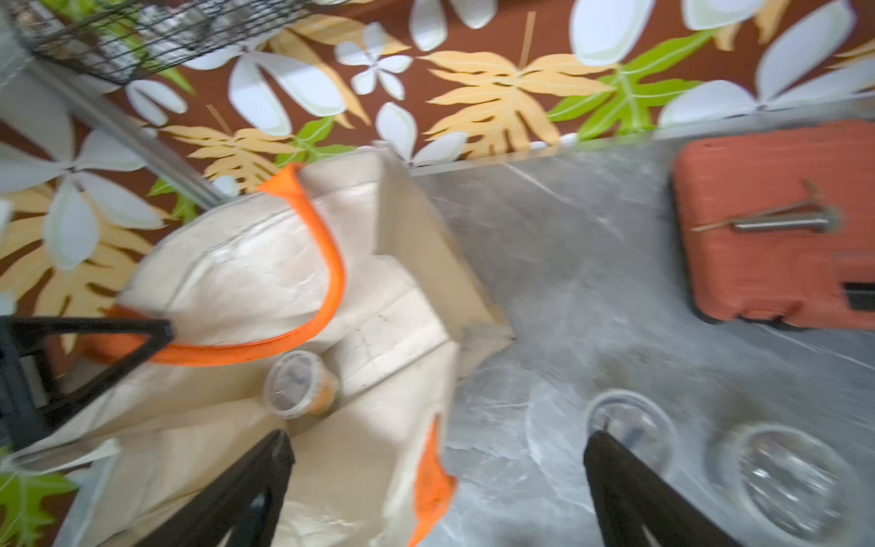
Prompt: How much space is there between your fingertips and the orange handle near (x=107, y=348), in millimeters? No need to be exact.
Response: 250 millimeters

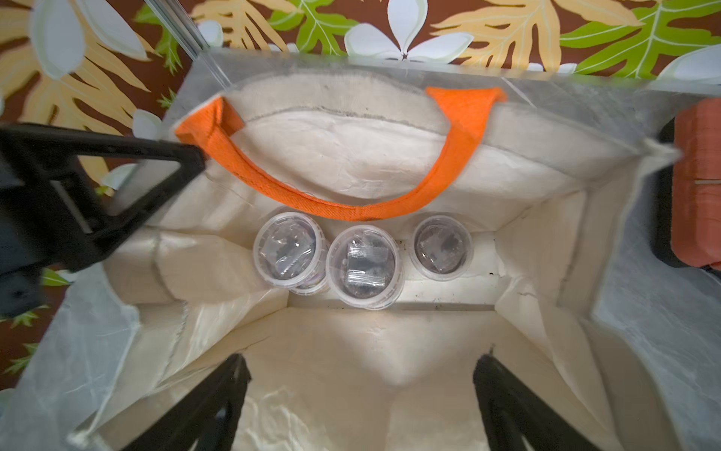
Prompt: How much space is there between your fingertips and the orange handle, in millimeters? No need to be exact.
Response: 158 millimeters

